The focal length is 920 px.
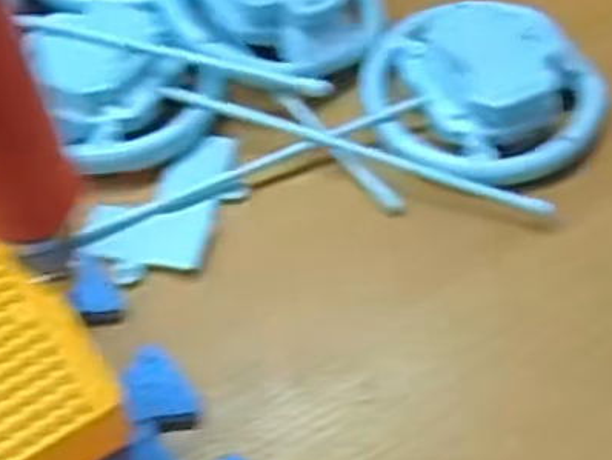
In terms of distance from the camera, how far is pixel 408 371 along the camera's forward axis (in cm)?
34.9

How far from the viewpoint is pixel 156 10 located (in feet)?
1.419

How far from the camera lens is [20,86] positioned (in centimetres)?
22.0

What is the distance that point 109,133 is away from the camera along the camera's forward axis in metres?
0.402

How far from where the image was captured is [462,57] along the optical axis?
0.412 meters

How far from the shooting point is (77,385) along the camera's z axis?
1.078 feet

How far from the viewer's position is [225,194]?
403 mm

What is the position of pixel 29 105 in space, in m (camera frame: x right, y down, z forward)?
(-0.066, -0.030, 0.225)

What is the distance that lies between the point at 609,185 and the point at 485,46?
81mm

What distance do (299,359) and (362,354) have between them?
0.080ft

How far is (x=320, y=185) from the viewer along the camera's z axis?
40.3 cm

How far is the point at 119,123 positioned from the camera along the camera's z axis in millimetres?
404

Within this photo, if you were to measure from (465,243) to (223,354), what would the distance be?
0.111m

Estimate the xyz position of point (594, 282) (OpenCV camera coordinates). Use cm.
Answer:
(11.7, 2.2, 37.6)

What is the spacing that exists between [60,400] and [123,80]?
0.152 metres

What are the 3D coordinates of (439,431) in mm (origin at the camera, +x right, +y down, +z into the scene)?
(49, 74, 334)

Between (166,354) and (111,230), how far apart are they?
0.227 ft

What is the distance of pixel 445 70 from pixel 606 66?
0.092 metres

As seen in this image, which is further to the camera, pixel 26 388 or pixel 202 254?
pixel 202 254
